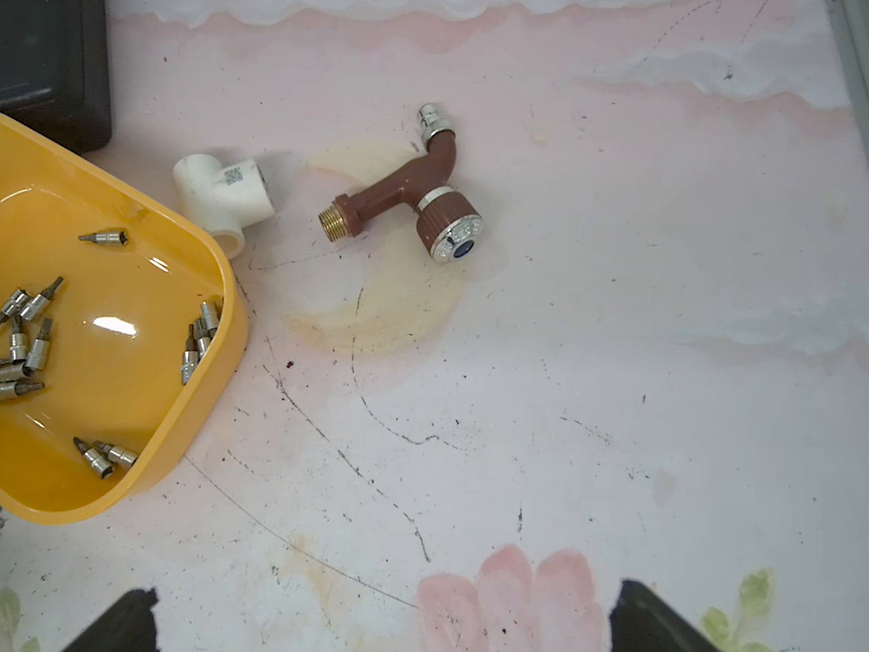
**From the camera, how far is the brown faucet @ [450, 222]? Measure in centimeters. Just the number.**
29.5

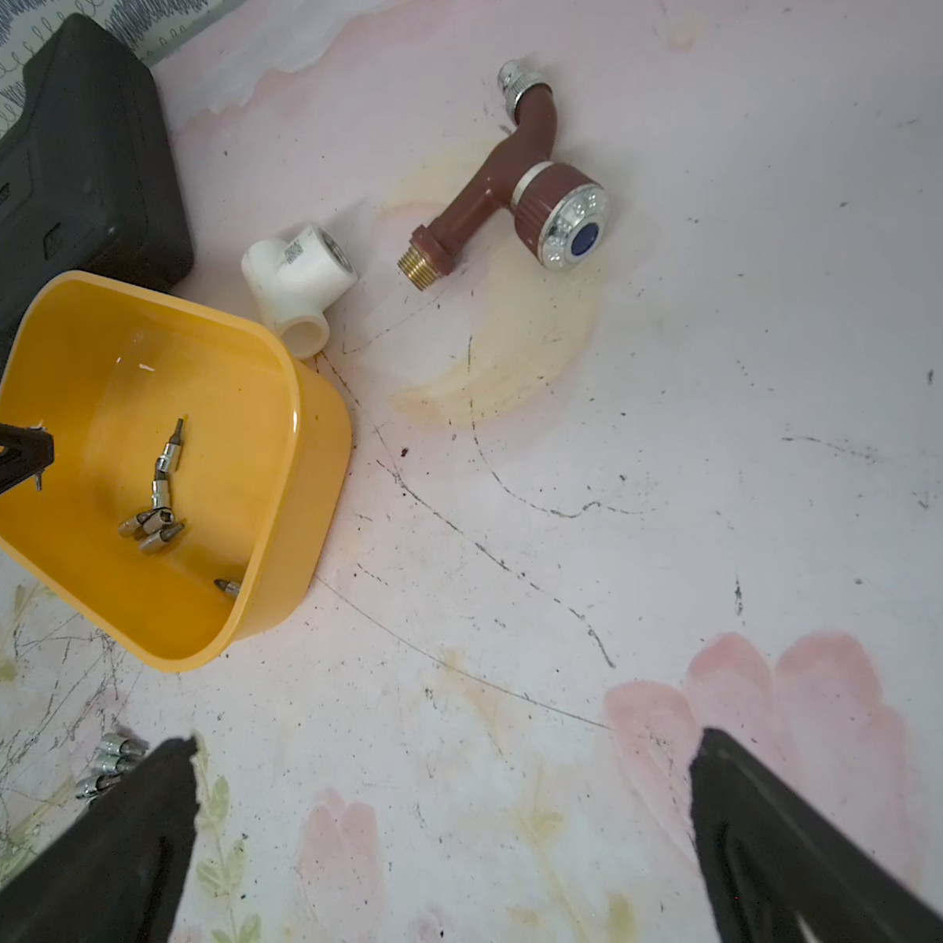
**From the camera, how far is the brown tap @ [552, 198]? Measure in centimeters. Just the number.**
22.9

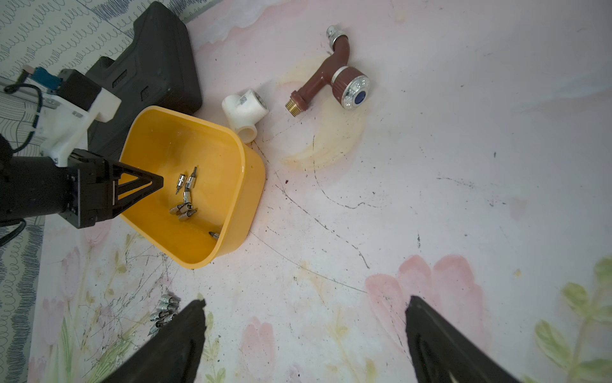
**From the camera, how far is the white pipe fitting @ [245, 109]? Measure in centimeters. Just the number.**
28.9

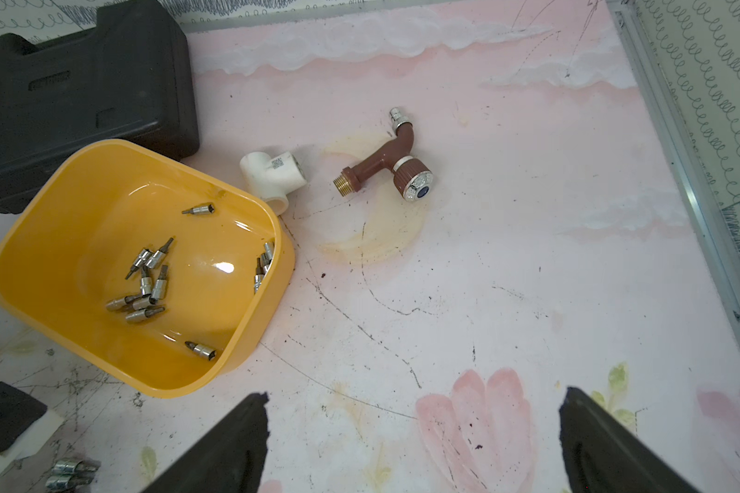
**From the camera, how far is the brown tap @ [412, 178]? Measure in centimeters. Just the number.**
31.3

